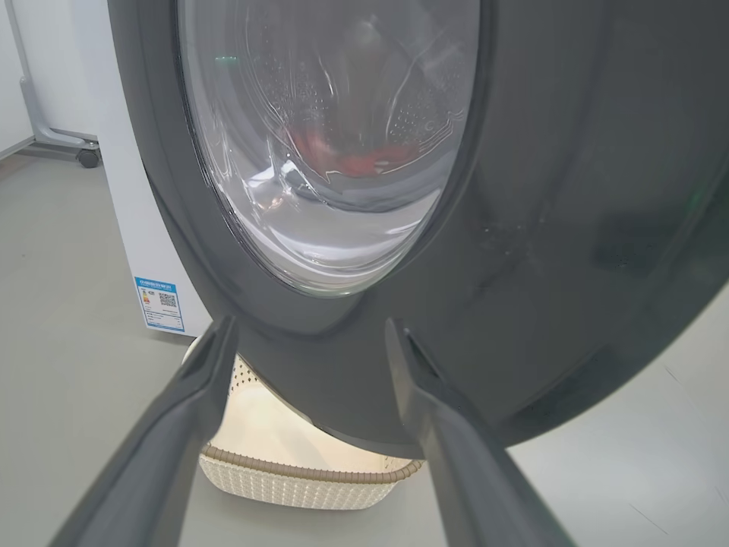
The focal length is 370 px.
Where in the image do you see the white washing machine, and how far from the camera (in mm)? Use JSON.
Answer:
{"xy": [136, 212], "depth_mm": 436}

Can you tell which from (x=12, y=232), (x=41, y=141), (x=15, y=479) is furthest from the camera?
(x=41, y=141)

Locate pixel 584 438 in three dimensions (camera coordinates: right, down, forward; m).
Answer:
(0.319, 0.243, 0.591)

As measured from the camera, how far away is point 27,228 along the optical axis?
741 mm

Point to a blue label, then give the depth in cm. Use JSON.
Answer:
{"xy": [160, 301], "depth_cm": 54.0}

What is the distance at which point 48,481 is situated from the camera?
0.41 meters

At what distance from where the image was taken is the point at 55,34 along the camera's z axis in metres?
0.74

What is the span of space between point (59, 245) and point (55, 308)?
19.3 cm

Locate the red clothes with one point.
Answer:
[355,162]

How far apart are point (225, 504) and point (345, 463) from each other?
0.505 ft

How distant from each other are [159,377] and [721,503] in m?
0.81

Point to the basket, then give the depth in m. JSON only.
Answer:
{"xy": [302, 487], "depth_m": 0.350}

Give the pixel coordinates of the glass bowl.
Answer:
(325, 151)

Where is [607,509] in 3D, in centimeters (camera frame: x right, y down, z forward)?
(31.0, 30.3, 51.5)

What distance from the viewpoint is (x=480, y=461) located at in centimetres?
6.8

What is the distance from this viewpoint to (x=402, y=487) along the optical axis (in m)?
0.49

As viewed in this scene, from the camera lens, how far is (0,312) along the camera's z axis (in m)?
0.58

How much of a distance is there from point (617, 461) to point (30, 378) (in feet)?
2.85

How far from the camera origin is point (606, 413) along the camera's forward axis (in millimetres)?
633

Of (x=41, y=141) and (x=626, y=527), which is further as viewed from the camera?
(x=41, y=141)

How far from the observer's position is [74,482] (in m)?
0.42

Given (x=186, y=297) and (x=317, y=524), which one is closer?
(x=317, y=524)
